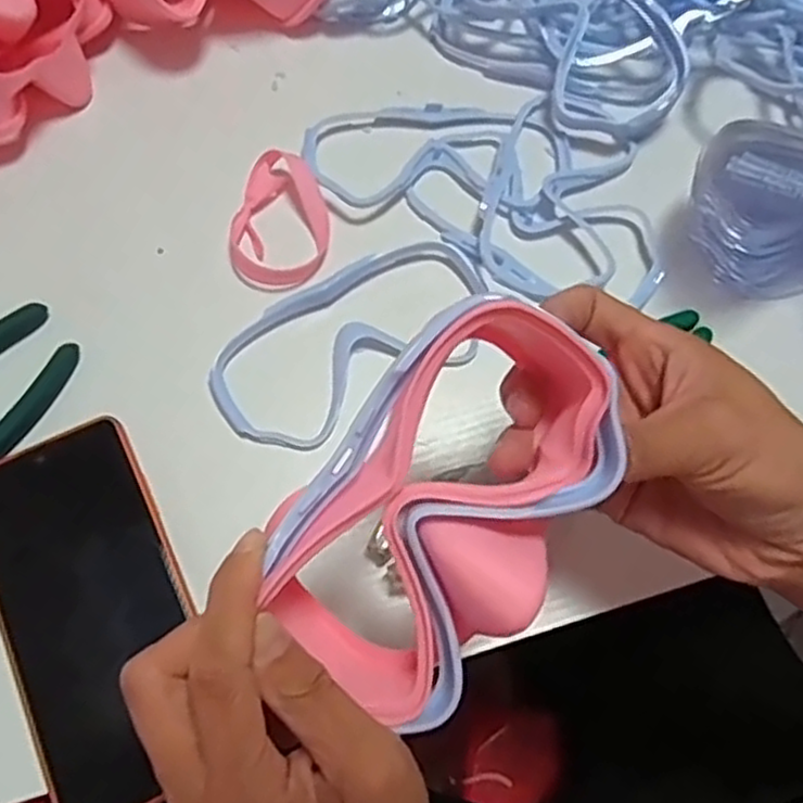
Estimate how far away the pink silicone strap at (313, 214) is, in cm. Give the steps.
Edges: (278, 149), (278, 291)
Real size ≈ 7.5 cm
Apparent size = 291 − 149 = 142 px
Focal length ≈ 780 px
Distance = focal length × real size / apparent size = 780 × 7.5 / 142 = 41.2 cm
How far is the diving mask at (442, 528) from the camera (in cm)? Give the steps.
Edges: (586, 339), (326, 669)
Real size ≈ 13.0 cm
Apparent size = √((586 − 326)² + (669 − 339)²) = 420 px
Distance = focal length × real size / apparent size = 780 × 13.0 / 420 = 24.1 cm
